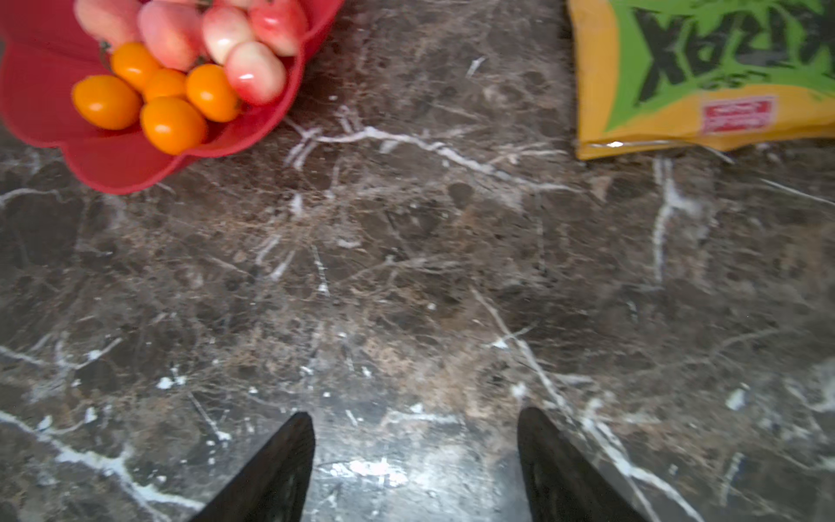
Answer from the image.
Q1. Alignment to the small bright orange oval fruit at [175, 127], two components please: lateral and vertical.
A1. left by 6.2 in, up by 2.9 in

Q2. The gripper should point straight at the yellow-green snack bag at [711, 73]. How far must it move in each in-plane direction?
A2. right by 6.4 in, up by 4.0 in

Q3. find the forward offset of the small bright orange oval fruit at [175, 127] from the fingertips along the gripper's axis
A3. 5.5 in

Q4. How far must I push the gripper forward so the fingertips line up with the yellow-green snack bag at [711, 73]?
A4. 5.0 in

